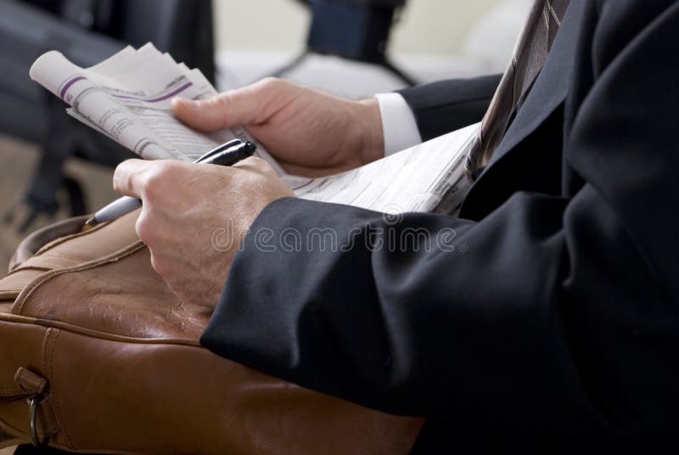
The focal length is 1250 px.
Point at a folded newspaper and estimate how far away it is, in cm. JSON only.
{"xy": [159, 135], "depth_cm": 97.0}
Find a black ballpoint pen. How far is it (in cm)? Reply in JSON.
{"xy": [211, 156], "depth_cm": 93.8}
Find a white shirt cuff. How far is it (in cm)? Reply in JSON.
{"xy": [397, 123], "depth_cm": 112.3}
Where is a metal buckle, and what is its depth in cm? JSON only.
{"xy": [34, 423], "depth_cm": 85.1}
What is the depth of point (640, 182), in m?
0.729
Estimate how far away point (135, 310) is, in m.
0.852
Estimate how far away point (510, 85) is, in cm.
93.0
